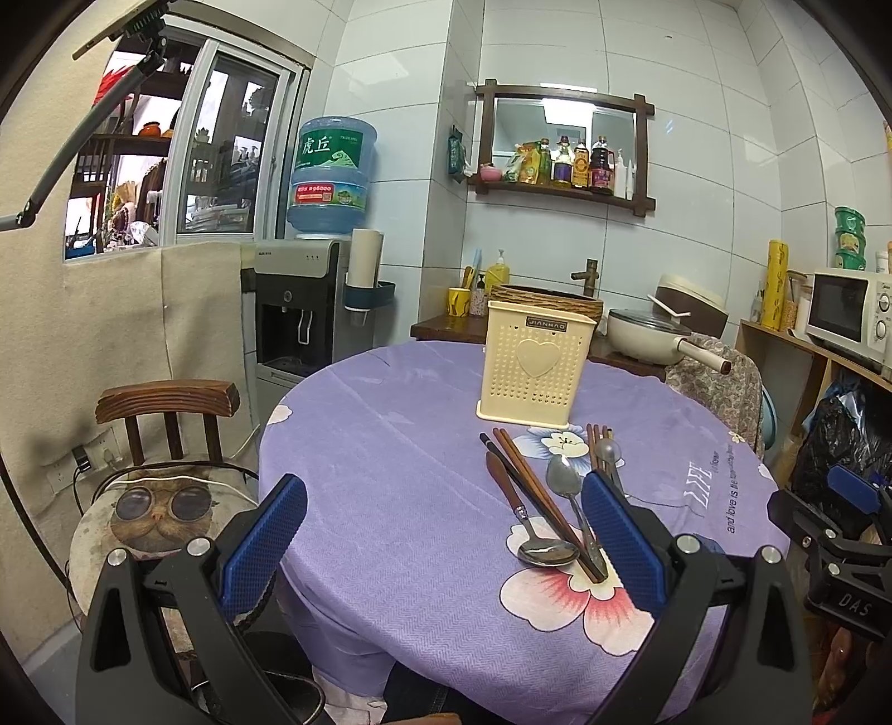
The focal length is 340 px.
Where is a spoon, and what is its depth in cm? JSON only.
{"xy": [540, 552], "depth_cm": 22.6}
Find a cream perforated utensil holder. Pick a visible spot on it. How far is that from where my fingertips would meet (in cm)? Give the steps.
Where the fingertips would meet: at (444, 465), depth ~ 13.1 cm
Cream perforated utensil holder: at (537, 348), depth ~ 42.2 cm
Forward = object depth - fingertip depth = 42.2 - 13.1 = 29.1 cm
Right of the fingertips ~ 11.7 cm
Down from the fingertips ~ -6.9 cm
Total distance = sqrt(forward**2 + right**2 + down**2) = sqrt(29.1**2 + 11.7**2 + (-6.9)**2) = 32.1 cm
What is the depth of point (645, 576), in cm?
6.2
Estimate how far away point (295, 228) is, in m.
0.935
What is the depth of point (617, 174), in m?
1.017
